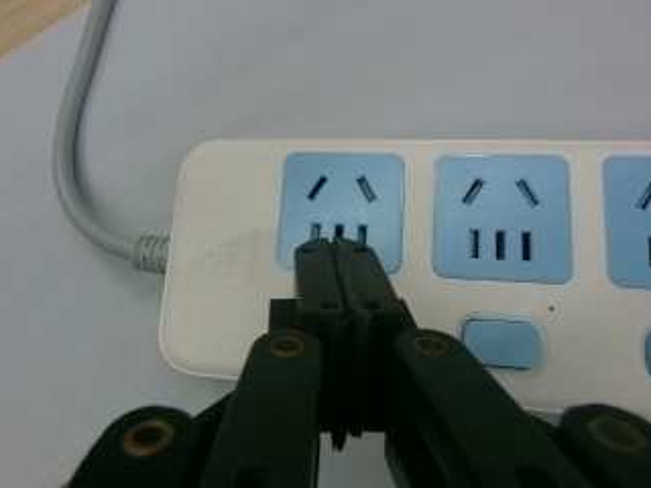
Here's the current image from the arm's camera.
### I need the actual distance from point (391, 432) to point (428, 293), not the on-screen one.
0.046 m

### distance camera point (90, 318)
0.157 m

### Looking at this photo, what's the depth of point (603, 434)?
0.058 m

### Let me know the depth of point (5, 399).
0.154 m

